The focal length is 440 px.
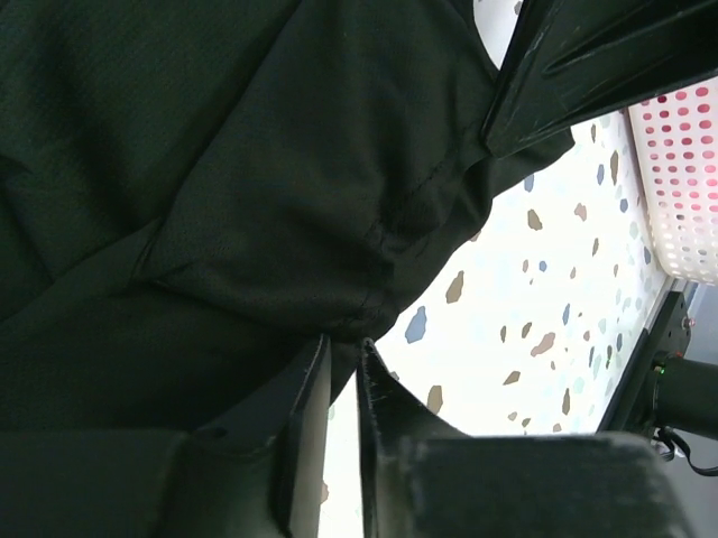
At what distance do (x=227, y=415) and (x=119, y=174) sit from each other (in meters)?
0.078

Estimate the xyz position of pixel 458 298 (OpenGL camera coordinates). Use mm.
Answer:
(47, -13, -226)

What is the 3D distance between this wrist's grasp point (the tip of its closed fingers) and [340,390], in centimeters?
3.1

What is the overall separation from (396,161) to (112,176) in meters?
0.102

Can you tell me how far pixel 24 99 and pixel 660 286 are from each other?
493 millimetres

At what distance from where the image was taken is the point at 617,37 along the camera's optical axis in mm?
136

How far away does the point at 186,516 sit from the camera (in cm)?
3.7

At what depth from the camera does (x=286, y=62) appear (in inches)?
5.70

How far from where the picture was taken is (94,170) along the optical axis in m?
0.115

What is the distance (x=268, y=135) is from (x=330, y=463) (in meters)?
0.131

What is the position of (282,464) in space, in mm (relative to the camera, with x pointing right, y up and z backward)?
(-12, -27, -62)

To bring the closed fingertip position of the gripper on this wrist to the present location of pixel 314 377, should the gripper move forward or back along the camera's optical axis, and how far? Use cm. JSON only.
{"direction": "back", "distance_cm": 4.4}

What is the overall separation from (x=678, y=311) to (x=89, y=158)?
0.499m

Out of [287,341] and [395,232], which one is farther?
[395,232]

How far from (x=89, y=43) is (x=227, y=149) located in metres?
0.042

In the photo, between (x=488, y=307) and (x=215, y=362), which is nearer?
(x=215, y=362)

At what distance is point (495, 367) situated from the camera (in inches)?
9.91

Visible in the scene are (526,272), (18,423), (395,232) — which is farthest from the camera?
(526,272)

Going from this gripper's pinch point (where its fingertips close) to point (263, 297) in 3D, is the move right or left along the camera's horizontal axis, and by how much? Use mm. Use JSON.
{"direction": "left", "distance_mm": 24}

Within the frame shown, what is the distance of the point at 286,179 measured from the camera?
0.473 feet

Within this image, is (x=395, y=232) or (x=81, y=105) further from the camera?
(x=395, y=232)

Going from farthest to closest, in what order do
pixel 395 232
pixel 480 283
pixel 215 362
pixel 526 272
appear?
1. pixel 526 272
2. pixel 480 283
3. pixel 395 232
4. pixel 215 362

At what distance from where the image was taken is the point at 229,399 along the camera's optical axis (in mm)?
137

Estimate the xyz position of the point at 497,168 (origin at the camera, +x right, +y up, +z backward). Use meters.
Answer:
(0.066, 0.052, -0.219)

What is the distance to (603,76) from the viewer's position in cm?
14.9

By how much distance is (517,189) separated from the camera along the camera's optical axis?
253 millimetres

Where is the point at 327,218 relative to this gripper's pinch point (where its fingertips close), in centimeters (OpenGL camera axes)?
(-0.6, 4.4, -0.8)
